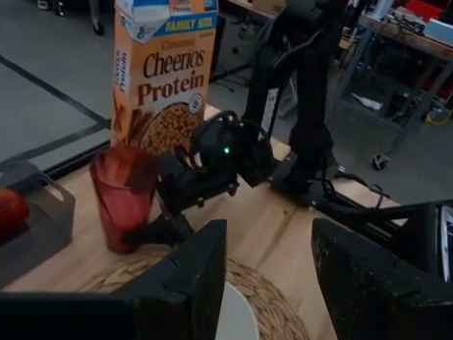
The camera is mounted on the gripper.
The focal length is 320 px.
Question: Suppose the image is mirrored so that its top and bottom trade places. Is the translucent red cup then on the left or right side?
A. right
B. left
Answer: B. left

Question: Which way should the translucent red cup slide to get farther from the centre of the photo, left or right?
A. right
B. left
Answer: B. left

